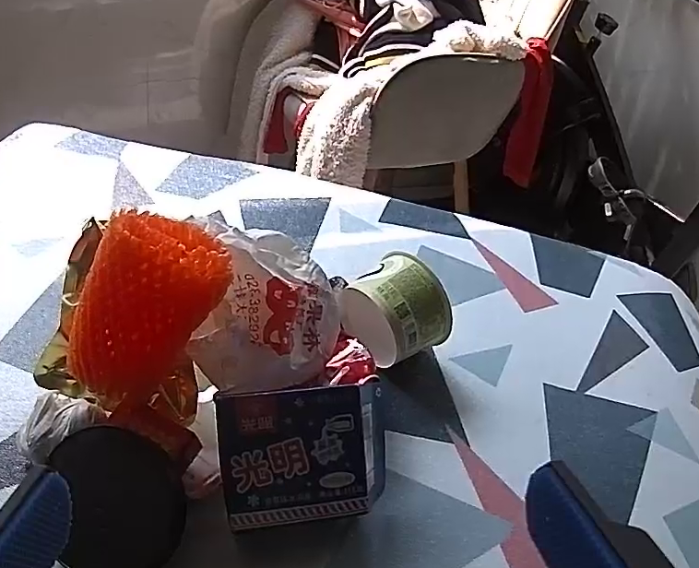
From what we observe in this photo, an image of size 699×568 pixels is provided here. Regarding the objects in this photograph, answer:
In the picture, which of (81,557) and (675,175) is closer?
(81,557)

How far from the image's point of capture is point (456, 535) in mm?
344

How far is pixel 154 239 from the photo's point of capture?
0.916 ft

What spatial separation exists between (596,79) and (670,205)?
16.33 inches

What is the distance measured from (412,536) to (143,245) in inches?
9.55

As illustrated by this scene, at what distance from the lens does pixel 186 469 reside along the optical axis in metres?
0.335

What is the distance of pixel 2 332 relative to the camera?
1.375 ft

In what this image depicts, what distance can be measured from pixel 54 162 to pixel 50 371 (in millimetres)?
413

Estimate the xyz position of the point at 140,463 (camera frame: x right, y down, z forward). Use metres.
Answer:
(-0.115, 0.100, 0.290)

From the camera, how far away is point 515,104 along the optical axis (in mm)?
1108

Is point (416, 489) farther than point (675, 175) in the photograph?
No

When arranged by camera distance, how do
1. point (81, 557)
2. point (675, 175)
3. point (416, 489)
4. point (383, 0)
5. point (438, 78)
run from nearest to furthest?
point (81, 557)
point (416, 489)
point (438, 78)
point (383, 0)
point (675, 175)

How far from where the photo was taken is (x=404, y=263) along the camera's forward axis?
0.443 metres

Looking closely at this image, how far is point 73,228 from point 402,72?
60.1 centimetres

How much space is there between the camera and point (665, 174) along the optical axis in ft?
4.387

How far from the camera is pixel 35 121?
1.203 metres

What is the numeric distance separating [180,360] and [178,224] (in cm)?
9.6

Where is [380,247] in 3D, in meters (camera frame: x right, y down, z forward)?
(0.033, -0.039, 0.608)

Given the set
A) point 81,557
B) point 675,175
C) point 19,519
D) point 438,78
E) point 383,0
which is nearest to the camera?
point 19,519

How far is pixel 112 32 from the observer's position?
1169 millimetres

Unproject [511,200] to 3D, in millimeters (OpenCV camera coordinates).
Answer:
(399, -206, 1350)

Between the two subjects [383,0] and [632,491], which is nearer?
[632,491]

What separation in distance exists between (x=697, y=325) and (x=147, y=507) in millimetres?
640
